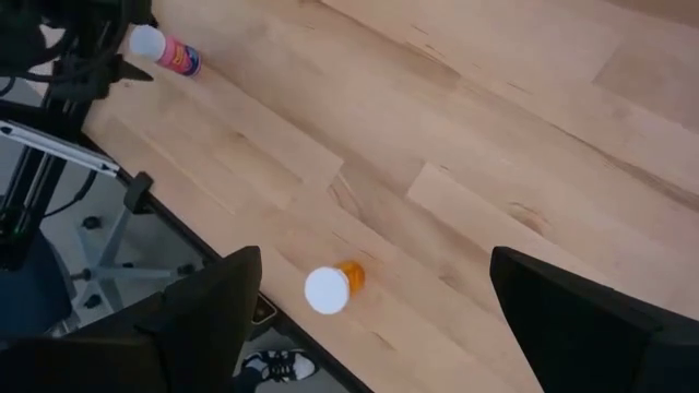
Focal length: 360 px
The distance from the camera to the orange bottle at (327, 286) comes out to 33.9 cm.
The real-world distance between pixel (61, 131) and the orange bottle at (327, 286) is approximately 49.8 cm.
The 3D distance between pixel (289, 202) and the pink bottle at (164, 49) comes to 23.7 cm.
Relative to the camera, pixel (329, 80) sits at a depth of 41.0 cm.
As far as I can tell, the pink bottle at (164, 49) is 42.0 cm from the camera.
